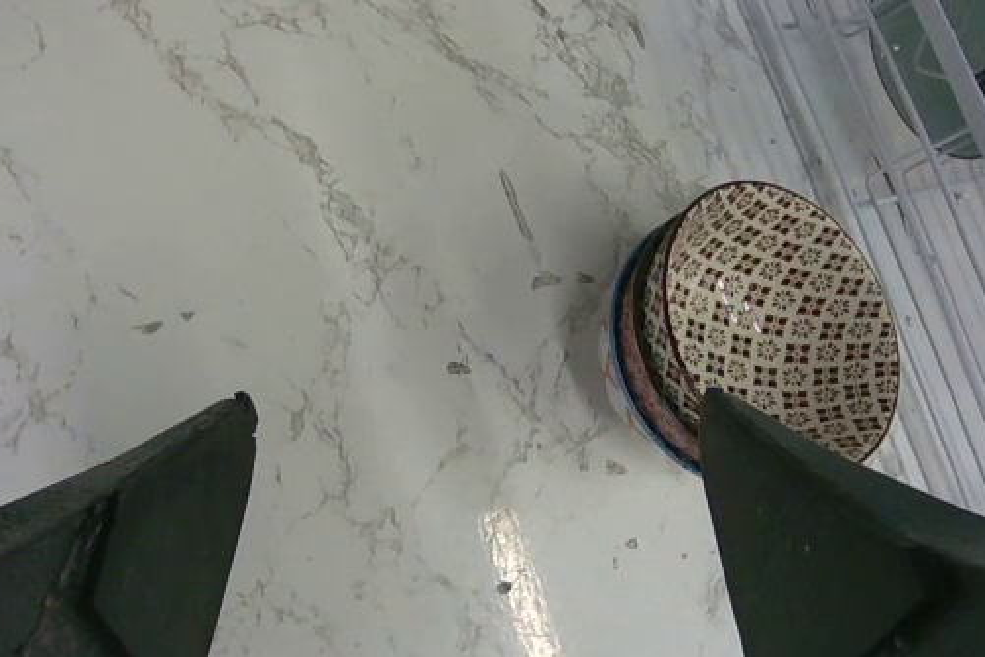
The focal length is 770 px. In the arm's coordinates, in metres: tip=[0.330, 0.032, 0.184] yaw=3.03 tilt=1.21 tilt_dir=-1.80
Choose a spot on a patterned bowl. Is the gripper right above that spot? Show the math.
Patterned bowl: at (771, 299)
Where the gripper would land: (354, 494)
Offset right in the image ~ 0.176 m
Offset up in the image ~ 0.084 m
Image right, in the arm's axes = (cos(yaw), sin(yaw)) = (cos(3.03), sin(3.03)) = (-0.994, 0.111)
Image up, in the arm's axes = (-sin(yaw), cos(yaw)) = (-0.111, -0.994)
Move = offset right * image right + offset up * image up = 0.176 * (-0.994, 0.111) + 0.084 * (-0.111, -0.994) = (-0.184, -0.064) m
New position = tip + move = (0.330, 0.032) + (-0.184, -0.064) = (0.146, -0.032) m
Length of the move = sqrt((-0.184)**2 + (-0.064)**2) = 0.195 m
Lined up (within 0.02 m)? 0.195 >= 0.02, so no
